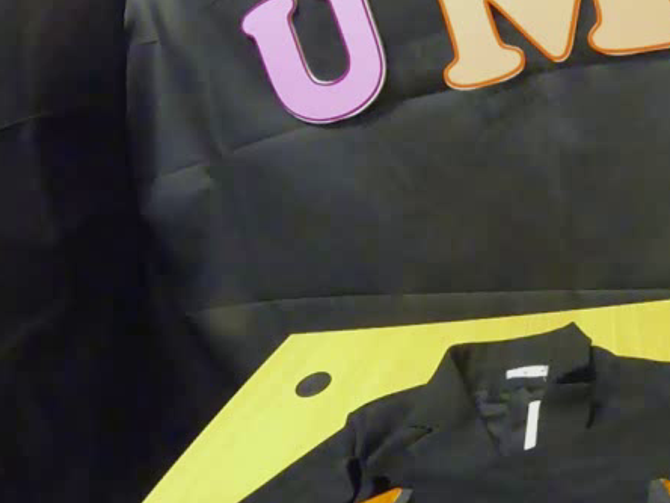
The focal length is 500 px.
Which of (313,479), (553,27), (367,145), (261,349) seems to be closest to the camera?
(313,479)

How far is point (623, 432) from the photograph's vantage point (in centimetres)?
29.2

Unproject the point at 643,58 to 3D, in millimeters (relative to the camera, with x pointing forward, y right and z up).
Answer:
(483, 343, 288)

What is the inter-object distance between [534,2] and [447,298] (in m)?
0.520

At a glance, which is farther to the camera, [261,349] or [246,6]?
[261,349]

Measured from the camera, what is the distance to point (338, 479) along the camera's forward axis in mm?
377

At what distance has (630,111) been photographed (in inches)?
20.35

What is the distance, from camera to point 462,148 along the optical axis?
673mm

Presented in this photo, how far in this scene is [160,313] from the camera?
1075 millimetres

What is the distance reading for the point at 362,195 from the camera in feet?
2.620

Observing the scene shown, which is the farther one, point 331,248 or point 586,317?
point 331,248

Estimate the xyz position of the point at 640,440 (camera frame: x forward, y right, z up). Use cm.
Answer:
(27.4, 20.7, -14.9)

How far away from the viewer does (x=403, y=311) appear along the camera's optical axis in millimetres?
834

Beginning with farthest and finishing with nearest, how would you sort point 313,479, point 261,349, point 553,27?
1. point 261,349
2. point 553,27
3. point 313,479

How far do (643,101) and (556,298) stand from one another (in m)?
0.341

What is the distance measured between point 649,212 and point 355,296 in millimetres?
518

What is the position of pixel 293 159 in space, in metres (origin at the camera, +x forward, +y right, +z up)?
(0.858, -0.079, 0.181)

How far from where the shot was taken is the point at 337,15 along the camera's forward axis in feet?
2.341

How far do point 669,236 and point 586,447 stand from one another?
15.49 inches

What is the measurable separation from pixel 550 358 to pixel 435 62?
48.3 cm

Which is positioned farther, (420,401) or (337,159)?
(337,159)

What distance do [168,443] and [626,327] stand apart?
0.956m

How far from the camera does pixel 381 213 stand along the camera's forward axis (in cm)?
79.2
